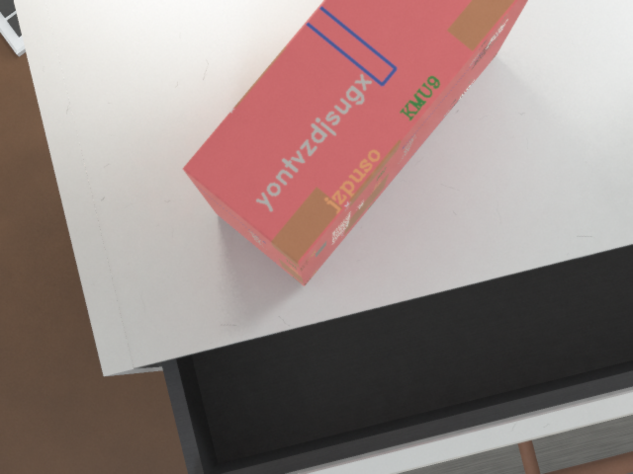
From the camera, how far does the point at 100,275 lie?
2.653ft

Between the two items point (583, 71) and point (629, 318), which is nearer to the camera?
point (583, 71)

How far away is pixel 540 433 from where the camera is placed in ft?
2.690

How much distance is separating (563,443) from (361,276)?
49.6 centimetres

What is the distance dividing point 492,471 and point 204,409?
37.2 cm

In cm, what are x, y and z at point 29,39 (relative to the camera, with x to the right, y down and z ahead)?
(-14.4, -9.9, 81.7)

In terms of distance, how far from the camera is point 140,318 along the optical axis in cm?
80.8

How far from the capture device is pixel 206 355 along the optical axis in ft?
3.135

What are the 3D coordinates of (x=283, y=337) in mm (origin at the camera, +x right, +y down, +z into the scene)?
(-19, 59, 956)

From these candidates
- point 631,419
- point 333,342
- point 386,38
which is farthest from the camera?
point 631,419

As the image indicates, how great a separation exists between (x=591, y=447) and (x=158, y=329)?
0.546 metres

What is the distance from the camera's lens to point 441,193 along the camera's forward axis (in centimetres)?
81.2

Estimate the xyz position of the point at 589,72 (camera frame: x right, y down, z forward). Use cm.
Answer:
(13.7, -8.2, 81.6)

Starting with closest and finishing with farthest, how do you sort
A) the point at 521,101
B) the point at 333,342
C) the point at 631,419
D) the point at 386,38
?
1. the point at 386,38
2. the point at 521,101
3. the point at 333,342
4. the point at 631,419

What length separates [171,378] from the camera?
33.39 inches

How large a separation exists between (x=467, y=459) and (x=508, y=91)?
0.503 m

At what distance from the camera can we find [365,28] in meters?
0.614

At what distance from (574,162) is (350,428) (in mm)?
231

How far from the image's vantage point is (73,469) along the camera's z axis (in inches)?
50.11

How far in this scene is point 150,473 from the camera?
4.174ft

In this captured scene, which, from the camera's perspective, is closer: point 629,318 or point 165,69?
point 165,69

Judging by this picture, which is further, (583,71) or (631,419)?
(631,419)

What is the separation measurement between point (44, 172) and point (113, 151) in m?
0.490
